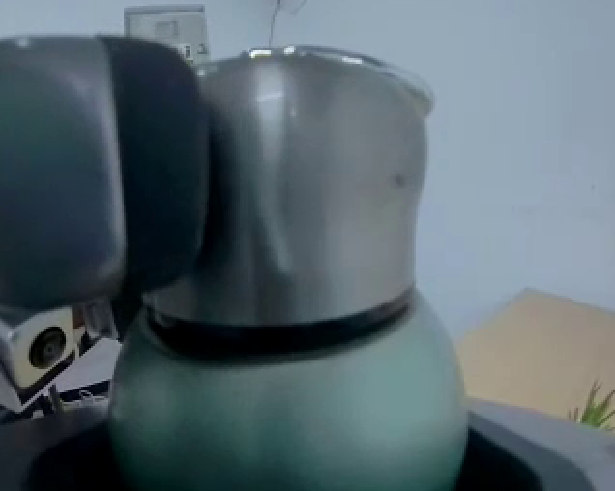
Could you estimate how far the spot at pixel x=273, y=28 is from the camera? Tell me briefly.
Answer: Estimated at 1.62m.
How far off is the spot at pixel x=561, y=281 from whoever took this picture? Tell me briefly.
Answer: Close to 0.68m.
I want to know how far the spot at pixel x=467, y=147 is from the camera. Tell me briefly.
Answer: The spot at pixel x=467, y=147 sits about 0.88m away.
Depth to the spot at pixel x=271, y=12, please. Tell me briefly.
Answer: I'd estimate 1.60m.
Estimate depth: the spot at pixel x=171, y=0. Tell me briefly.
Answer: Looks like 1.35m.
